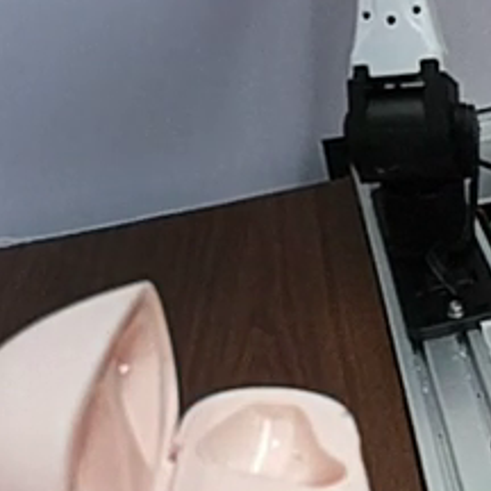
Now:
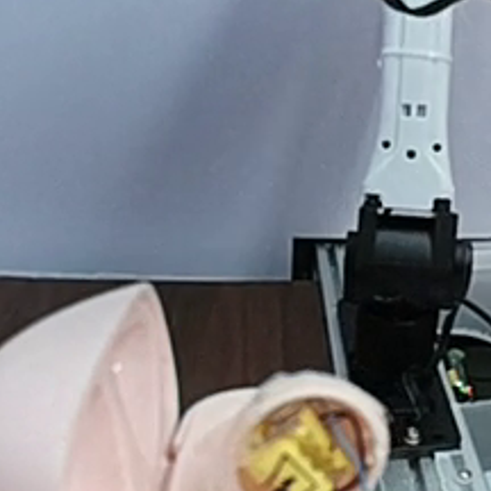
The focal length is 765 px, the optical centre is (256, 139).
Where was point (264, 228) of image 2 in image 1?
[294, 134]
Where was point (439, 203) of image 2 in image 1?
[426, 64]
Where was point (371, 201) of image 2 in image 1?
[359, 73]
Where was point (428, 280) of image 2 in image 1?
[431, 147]
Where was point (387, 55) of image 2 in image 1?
out of view
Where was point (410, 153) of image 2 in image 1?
[390, 19]
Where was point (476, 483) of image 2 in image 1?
out of view
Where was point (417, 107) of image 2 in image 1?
out of view
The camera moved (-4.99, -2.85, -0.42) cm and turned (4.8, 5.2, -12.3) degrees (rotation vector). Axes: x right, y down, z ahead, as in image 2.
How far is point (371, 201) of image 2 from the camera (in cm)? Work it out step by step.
Same point in image 1: (359, 73)
Lens distortion: small
With the camera's turn undone = (359, 73) rotated by (-4.8, -5.2, 12.3) degrees = (294, 153)
Shift in x = 294 - 371 = -77 px
Pixels from centre = 294 - 256 = 38 px
Depth = (focal length * move right - pixels from centre * move ahead) / shift = (765 * (-4.99) - 38 * (-0.42)) / (-77) = (-3817.35 - (-15.96)) / (-77) = -3801.39 / (-77) = 49.4 cm
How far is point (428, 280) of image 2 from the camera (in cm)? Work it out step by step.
Same point in image 1: (431, 147)
Lens distortion: too large to triangulate
Estimated depth: about 48.9 cm
